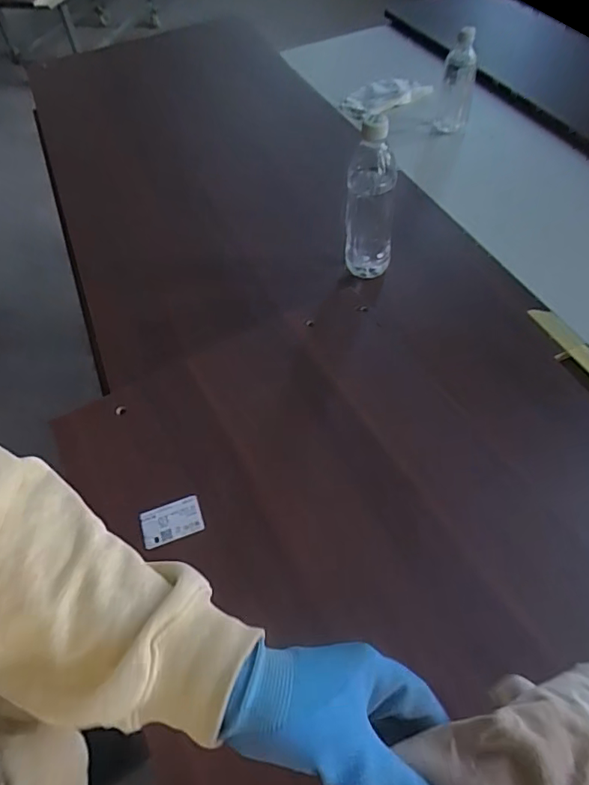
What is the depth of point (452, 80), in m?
0.99
